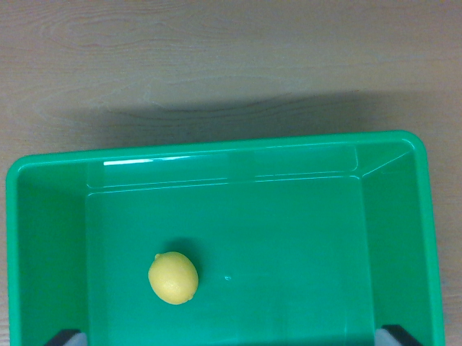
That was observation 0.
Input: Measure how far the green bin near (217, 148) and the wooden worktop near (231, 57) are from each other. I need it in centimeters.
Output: 18.7 cm
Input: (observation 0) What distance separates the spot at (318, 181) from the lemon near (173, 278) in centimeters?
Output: 20.8 cm
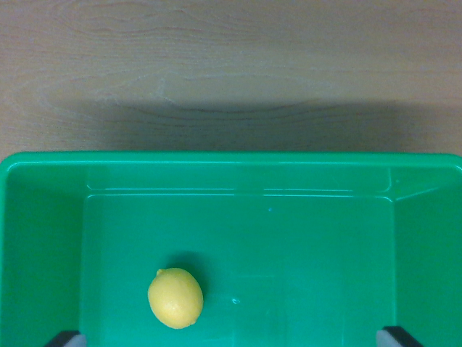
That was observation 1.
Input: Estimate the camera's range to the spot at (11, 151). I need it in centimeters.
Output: 51.5 cm
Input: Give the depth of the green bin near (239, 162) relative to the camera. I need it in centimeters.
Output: 37.1 cm
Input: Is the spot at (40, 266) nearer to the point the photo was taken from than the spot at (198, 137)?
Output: yes
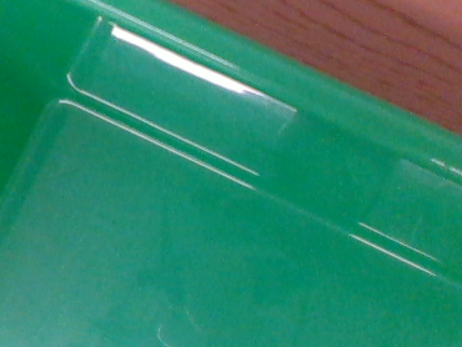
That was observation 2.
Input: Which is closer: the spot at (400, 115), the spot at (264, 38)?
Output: the spot at (400, 115)
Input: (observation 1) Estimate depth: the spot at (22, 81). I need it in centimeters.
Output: 51.9 cm
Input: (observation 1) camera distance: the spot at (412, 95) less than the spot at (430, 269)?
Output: no
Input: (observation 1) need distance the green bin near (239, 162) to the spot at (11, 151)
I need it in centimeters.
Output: 29.6 cm
